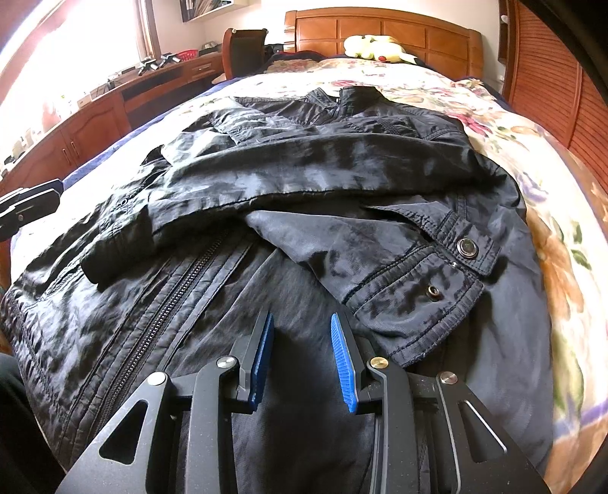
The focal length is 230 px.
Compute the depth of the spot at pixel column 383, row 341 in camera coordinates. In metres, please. 0.105m
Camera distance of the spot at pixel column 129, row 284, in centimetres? 13.7cm
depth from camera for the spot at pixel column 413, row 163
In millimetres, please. 180mm
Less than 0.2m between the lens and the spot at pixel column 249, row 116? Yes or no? no
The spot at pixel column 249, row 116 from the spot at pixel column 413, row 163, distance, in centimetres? 25.7cm
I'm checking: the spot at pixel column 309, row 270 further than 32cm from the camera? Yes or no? no
